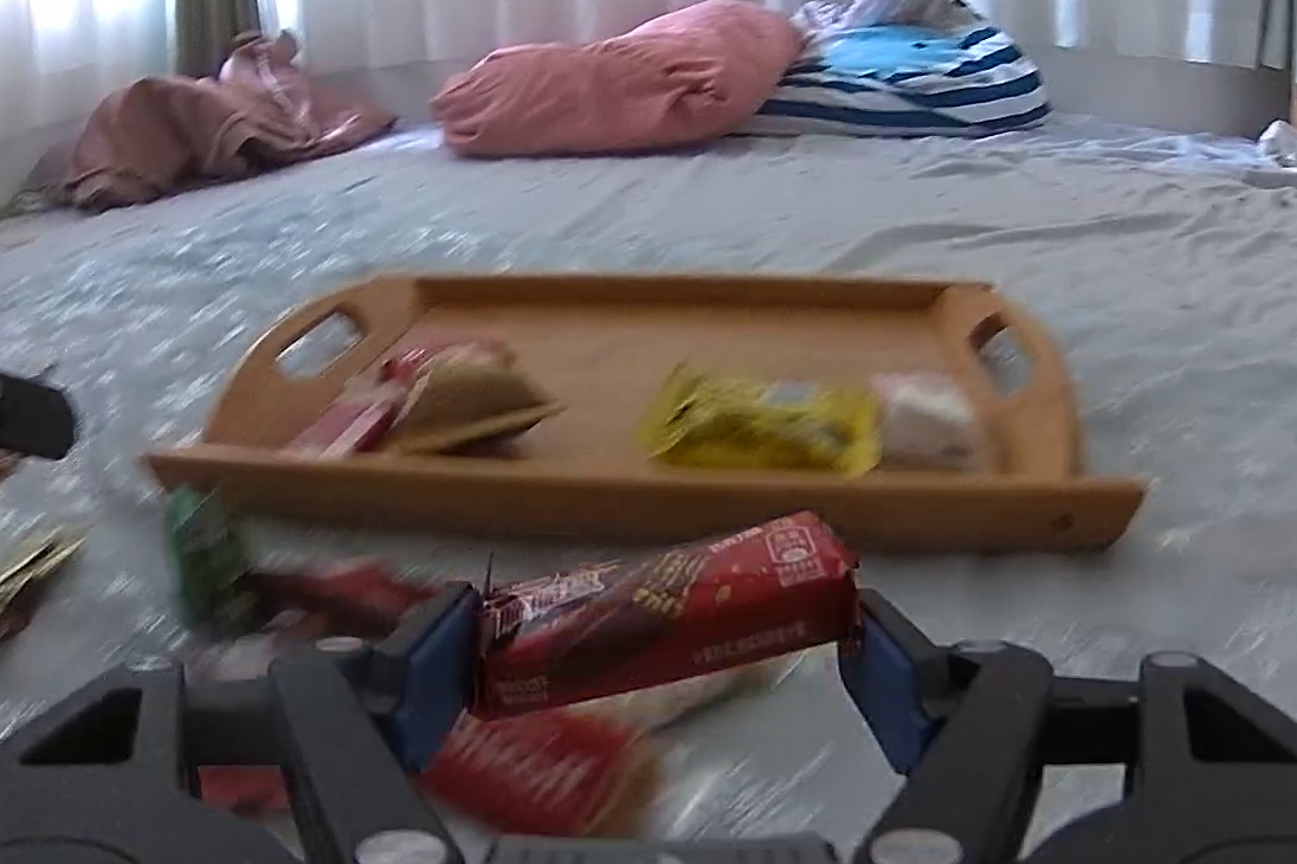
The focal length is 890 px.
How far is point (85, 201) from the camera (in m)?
1.13
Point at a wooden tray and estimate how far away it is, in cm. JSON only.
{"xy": [598, 342], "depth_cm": 46.5}
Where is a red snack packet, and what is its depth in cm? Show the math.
Pixel: (775, 587)
Edges: (646, 559), (675, 678)
Size in pixels = √((675 − 646)² + (678 − 559)²) = 122 px
Real size ≈ 1.9 cm
Depth = focal length × real size ÷ size in pixels = 890 × 1.9 ÷ 122 = 13.9 cm
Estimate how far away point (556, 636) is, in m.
0.13
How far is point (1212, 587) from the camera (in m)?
0.25
